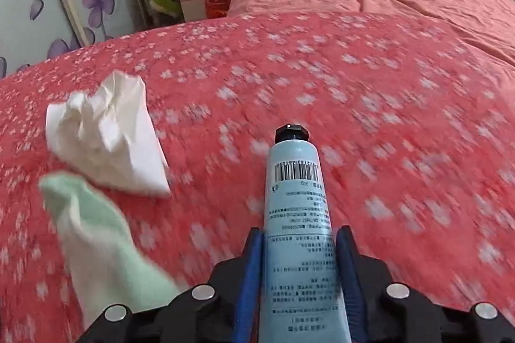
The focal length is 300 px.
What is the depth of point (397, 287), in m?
0.078
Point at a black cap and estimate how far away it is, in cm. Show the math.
Pixel: (290, 132)
Opposite edges: (275, 134), (308, 131)
Size in the image = sqrt((308 - 275)**2 + (134 - 131)**2) = 33 px
Real size ~ 1.8 cm
Distance = focal length * real size / size in the image = 300 * 1.8 / 33 = 16.4 cm
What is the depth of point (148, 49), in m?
0.254
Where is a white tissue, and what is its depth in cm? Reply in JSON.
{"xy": [103, 134], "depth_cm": 12.5}
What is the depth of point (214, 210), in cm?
14.5
